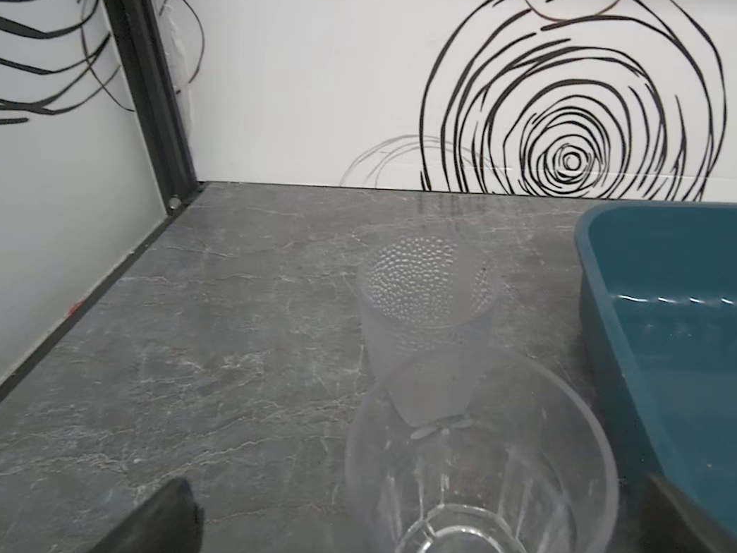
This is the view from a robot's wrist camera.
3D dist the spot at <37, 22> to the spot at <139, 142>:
0.135 m
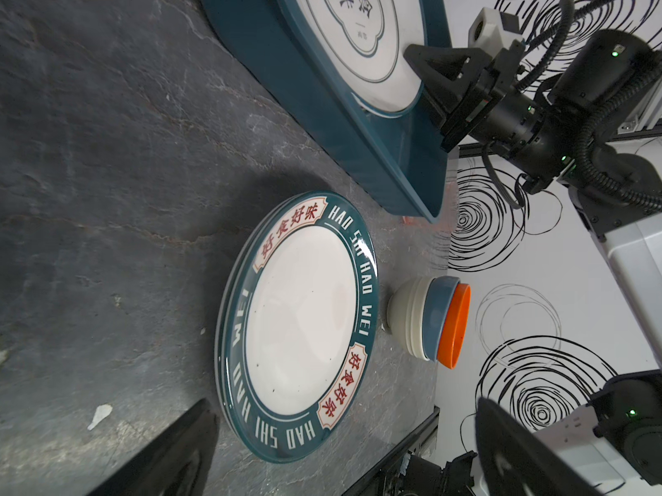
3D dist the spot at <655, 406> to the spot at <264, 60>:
0.470 m
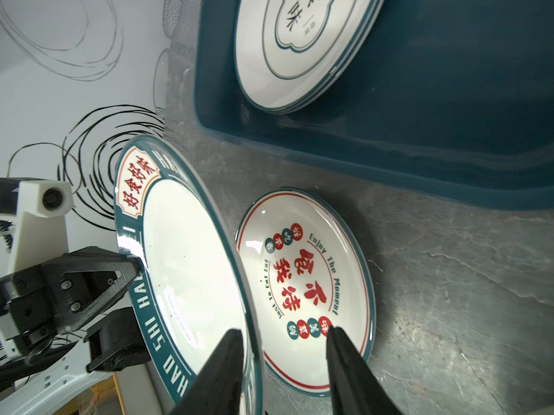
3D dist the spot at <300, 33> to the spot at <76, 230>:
0.681 m
